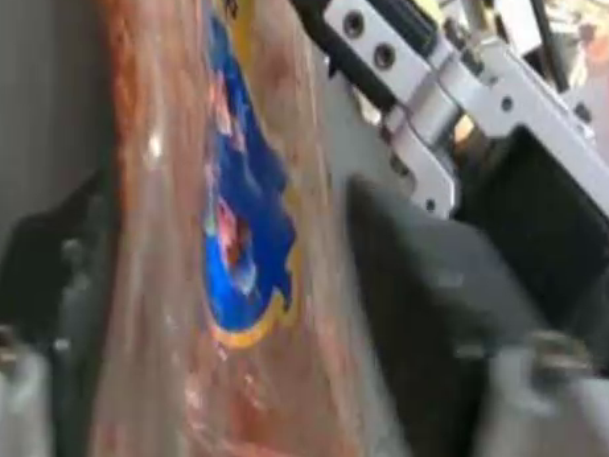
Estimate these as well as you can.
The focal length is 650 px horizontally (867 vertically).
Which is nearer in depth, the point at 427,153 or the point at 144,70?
point at 144,70
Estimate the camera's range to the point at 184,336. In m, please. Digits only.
0.127
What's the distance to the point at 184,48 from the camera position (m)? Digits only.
0.141
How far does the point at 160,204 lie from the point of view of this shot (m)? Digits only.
0.128
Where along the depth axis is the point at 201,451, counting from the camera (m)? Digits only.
0.126
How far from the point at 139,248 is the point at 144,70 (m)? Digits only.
0.031
